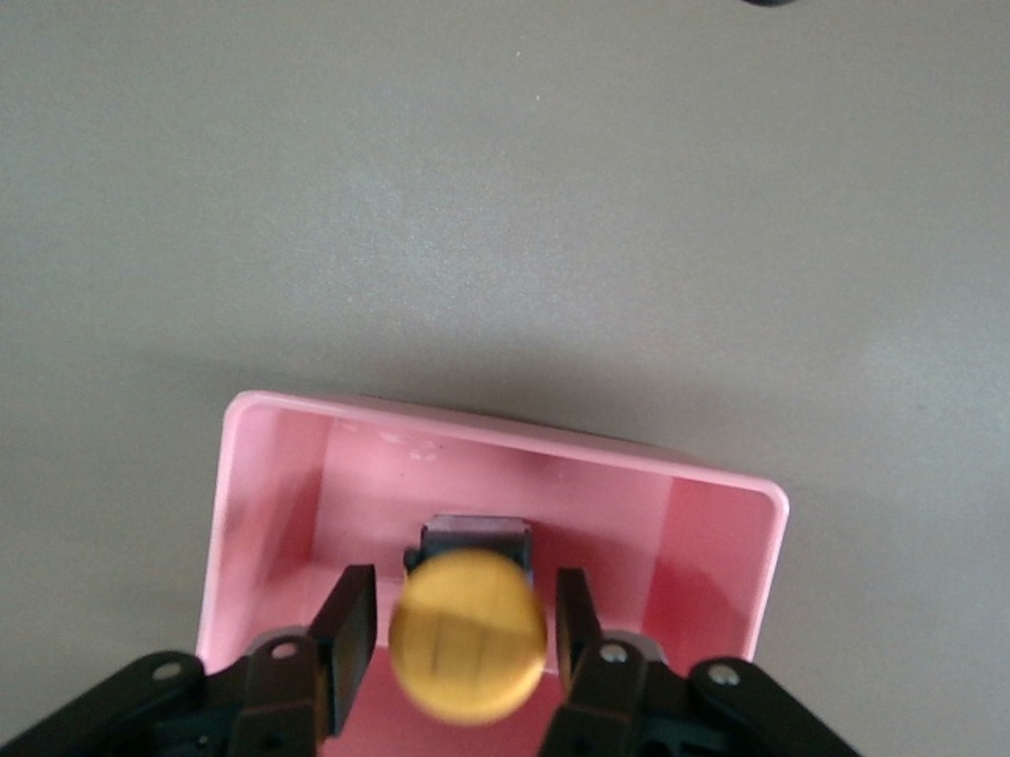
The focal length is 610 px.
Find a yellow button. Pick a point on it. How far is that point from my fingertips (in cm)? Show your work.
Where the fingertips would meet: pixel (468, 603), depth ≈ 16.4 cm
Yellow button: pixel (467, 630), depth ≈ 15.4 cm
Forward = object depth - fingertip depth = 15.4 - 16.4 = -1.0 cm
Right of the fingertips ≈ 0.0 cm
Down from the fingertips ≈ 0.3 cm
Distance = sqrt(forward^2 + right^2 + down^2) = sqrt((-1.0)^2 + 0.0^2 + 0.3^2) = 1.0 cm
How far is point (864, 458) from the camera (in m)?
0.232
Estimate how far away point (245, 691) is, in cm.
10.5
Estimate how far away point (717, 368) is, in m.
0.227
